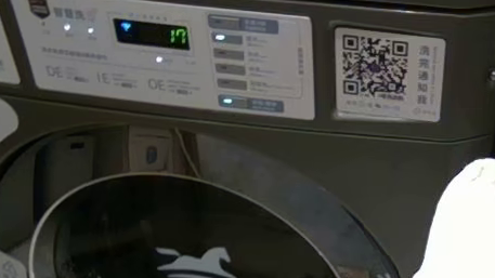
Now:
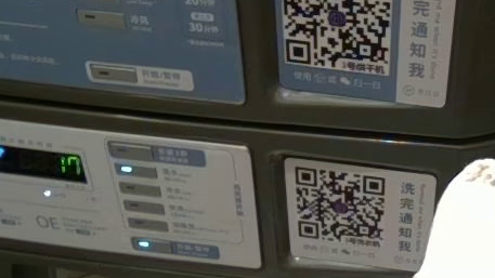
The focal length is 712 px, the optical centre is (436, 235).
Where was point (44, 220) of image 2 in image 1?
[154, 82]
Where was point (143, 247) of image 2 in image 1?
[227, 103]
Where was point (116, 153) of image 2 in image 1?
[213, 24]
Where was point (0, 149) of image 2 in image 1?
[128, 24]
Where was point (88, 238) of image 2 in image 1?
[185, 97]
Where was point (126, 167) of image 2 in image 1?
[220, 35]
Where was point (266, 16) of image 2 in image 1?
out of view
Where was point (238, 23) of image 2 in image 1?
out of view
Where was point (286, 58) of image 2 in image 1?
out of view
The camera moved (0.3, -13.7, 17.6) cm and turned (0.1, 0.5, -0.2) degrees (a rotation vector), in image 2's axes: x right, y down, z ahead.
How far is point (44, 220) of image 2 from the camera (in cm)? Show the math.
In image 1: (154, 82)
Lens distortion: small
With the camera's turn undone = (154, 82) rotated by (-0.1, -0.5, 0.2) degrees = (147, 82)
Shift in y = 82 - 220 = -138 px
Pixels from centre = 82 - 235 = -153 px
Depth = (focal length * move down - pixels from centre * move ahead) / shift = (712 * (-13.7) - (-153) * 17.6) / (-138) = (-9754.4 - (-2692.8)) / (-138) = -7061.6 / (-138) = 51.2 cm
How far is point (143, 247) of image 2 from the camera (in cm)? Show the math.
In image 1: (227, 103)
Lens distortion: small
With the camera's turn undone = (227, 103) rotated by (-0.1, -0.5, 0.2) degrees = (221, 103)
Shift in y = 103 - 247 = -144 px
Pixels from centre = 103 - 235 = -132 px
Depth = (focal length * move down - pixels from centre * move ahead) / shift = (712 * (-13.7) - (-132) * 17.6) / (-144) = (-9754.4 - (-2323.2)) / (-144) = -7431.2 / (-144) = 51.6 cm
